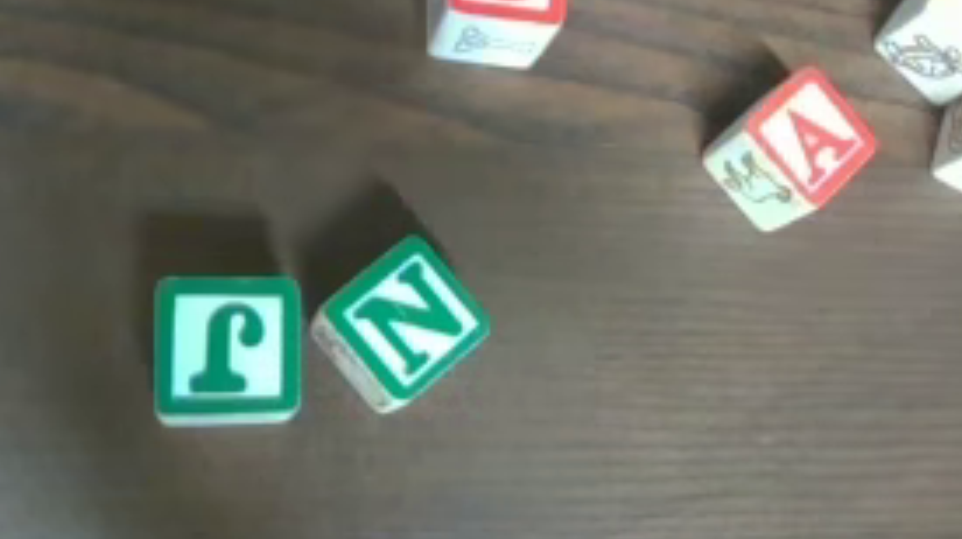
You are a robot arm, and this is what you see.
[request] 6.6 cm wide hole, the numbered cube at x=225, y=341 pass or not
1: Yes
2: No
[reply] 1
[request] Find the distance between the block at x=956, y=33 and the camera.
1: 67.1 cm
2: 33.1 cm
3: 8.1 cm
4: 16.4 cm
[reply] 2
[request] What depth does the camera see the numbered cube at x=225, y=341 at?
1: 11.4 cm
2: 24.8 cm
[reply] 2
